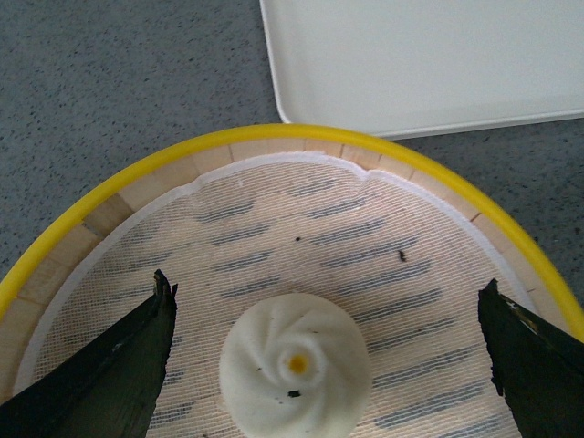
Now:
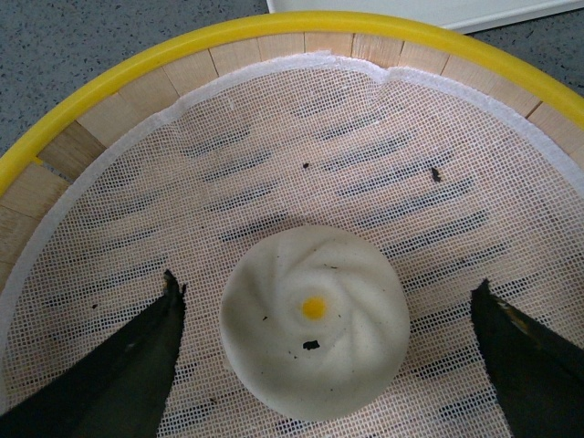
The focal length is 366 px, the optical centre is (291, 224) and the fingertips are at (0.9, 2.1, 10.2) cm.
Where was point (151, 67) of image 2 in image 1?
[182, 154]
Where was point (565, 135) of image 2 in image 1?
[497, 239]
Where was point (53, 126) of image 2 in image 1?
[99, 197]
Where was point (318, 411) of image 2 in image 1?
out of view
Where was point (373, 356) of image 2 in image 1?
[341, 405]
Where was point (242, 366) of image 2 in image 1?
[236, 407]
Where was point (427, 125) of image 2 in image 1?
[398, 215]
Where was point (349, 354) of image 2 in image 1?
[323, 403]
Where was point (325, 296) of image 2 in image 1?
[307, 355]
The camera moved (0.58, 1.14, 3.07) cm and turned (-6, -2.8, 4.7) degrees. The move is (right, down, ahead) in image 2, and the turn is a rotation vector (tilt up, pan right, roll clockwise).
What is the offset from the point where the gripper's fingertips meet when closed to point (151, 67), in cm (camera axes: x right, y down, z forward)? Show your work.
In image 1: (182, 154)
Lens distortion: small
Without the rotation = (182, 154) rotated by (6, 2.8, -4.7) degrees = (192, 123)
Shift in y = 123 - 67 = 56 px
Pixels from centre = 123 - 224 = -101 px
Depth = (focal length * move down - pixels from centre * move ahead) / shift = (366 * 1.14 - (-101) * 3.07) / 56 = (417.24 - (-310.07)) / 56 = 727.31 / 56 = 13.0 cm
Right of the camera = (x - centre x) * depth / focal length = (151 - 291) * 13.0 / 366 = -5.0 cm
Down from the camera = (y - centre y) * depth / focal length = (67 - 224) * 13.0 / 366 = -5.6 cm
From the fingertips = (right, down, depth) - fingertips = (-5.0, -5.6, 13.0) - (0.9, 2.1, 10.2) = (-5.9, -7.7, 2.8) cm
Between the fingers? no
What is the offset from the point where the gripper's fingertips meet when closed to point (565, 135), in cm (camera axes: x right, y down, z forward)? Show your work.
In image 1: (497, 239)
Lens distortion: small
Without the rotation = (497, 239) rotated by (6, 2.8, -4.7) degrees = (521, 182)
Shift in y = 182 - 135 = 47 px
Pixels from centre = 182 - 224 = -42 px
Depth = (focal length * move down - pixels from centre * move ahead) / shift = (366 * 1.14 - (-42) * 3.07) / 47 = (417.24 - (-128.94)) / 47 = 546.18 / 47 = 11.6 cm
Right of the camera = (x - centre x) * depth / focal length = (565 - 291) * 11.6 / 366 = 8.7 cm
Down from the camera = (y - centre y) * depth / focal length = (135 - 224) * 11.6 / 366 = -2.8 cm
From the fingertips = (right, down, depth) - fingertips = (8.7, -2.8, 11.6) - (0.9, 2.1, 10.2) = (7.8, -4.9, 1.4) cm
Between the fingers? no
